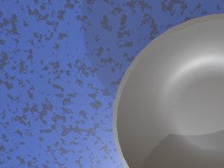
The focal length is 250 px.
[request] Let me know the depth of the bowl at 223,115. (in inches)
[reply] About 7.1 inches
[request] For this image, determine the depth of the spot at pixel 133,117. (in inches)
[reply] About 7.1 inches
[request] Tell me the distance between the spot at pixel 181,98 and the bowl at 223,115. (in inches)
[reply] About 1.4 inches
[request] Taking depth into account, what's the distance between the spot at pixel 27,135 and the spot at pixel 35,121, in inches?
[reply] About 0.6 inches
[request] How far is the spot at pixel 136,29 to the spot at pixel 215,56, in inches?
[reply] About 2.3 inches
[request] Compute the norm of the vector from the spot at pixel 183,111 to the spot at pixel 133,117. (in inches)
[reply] About 1.5 inches
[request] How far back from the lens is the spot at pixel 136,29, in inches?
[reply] About 7.4 inches
